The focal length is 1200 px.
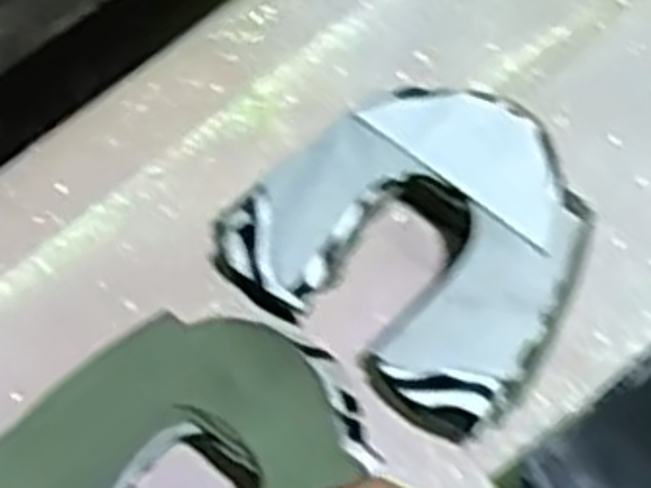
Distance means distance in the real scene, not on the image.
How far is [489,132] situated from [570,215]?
0.186 feet

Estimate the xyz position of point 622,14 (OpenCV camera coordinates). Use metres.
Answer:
(0.178, -0.141, 0.758)

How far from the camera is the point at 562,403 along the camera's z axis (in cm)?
62.9

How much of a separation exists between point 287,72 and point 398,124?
120 millimetres

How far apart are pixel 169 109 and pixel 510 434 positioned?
0.259 m

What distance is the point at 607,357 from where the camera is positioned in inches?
25.34

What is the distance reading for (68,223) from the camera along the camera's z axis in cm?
66.1

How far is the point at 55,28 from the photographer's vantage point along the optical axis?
754mm

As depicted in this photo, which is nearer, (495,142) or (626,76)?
(495,142)

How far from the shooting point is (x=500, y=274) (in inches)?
24.13

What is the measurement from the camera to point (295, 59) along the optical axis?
2.388 feet

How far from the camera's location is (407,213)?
2.246 feet

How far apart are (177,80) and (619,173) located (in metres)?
0.258

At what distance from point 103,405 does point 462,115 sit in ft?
0.772

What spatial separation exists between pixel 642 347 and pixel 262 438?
21.1 centimetres

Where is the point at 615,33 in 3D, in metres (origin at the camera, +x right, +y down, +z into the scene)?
(0.172, -0.128, 0.754)

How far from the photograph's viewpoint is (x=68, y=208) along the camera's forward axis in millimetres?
666

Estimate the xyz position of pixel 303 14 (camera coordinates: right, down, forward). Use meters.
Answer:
(-0.014, -0.141, 0.736)

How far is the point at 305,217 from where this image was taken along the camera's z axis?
62.8 centimetres
